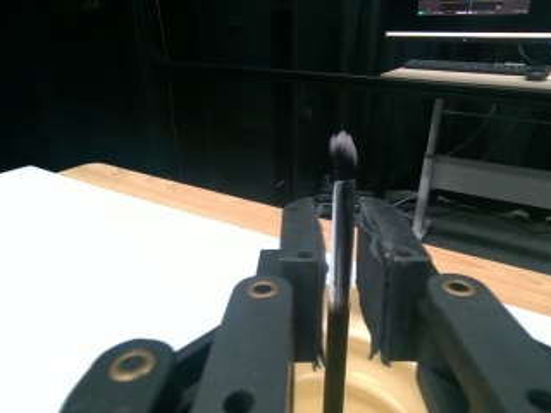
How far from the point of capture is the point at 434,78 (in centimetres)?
111.1

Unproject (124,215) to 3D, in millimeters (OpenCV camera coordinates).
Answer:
(-171, 11, 442)

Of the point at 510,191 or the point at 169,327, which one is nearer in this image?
the point at 169,327

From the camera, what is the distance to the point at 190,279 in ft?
1.083

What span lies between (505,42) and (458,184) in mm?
571

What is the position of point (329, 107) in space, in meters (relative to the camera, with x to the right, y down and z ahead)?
(0.273, -0.494, 1.851)

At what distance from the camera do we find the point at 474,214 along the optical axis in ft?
6.151

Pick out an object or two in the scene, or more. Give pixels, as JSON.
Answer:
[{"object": "thin dark brush", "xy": [338, 258]}]

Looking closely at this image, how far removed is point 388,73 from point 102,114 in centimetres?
99.2

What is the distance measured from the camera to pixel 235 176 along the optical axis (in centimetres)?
170.7

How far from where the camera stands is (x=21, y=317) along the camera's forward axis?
29.3 centimetres

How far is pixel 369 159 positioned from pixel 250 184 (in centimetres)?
68.3

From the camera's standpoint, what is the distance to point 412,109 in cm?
178.3

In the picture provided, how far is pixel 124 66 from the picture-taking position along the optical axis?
54.36 inches

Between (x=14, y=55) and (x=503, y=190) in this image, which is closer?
(x=14, y=55)

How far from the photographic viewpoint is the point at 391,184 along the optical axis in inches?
78.55

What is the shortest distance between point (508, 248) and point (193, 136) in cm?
145.9

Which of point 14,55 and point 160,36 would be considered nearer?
point 14,55
